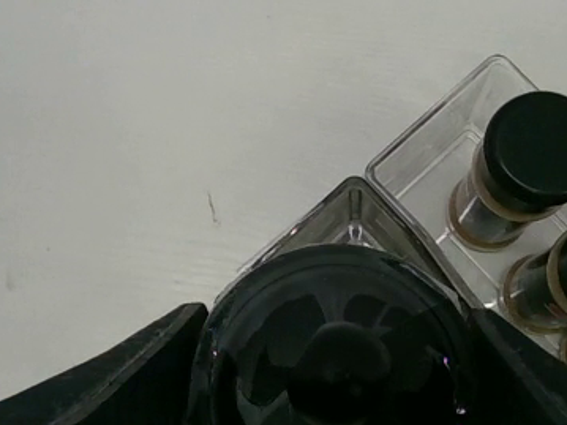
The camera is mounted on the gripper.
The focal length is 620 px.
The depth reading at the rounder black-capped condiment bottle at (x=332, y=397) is 10.3 centimetres.
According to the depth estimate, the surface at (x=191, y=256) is 32.1 centimetres from the camera.
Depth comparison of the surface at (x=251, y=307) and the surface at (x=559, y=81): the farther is the surface at (x=559, y=81).
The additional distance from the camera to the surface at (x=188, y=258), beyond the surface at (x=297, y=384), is 21.4 centimetres.
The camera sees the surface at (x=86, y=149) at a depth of 34.1 centimetres.
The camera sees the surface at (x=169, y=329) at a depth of 12.8 centimetres.
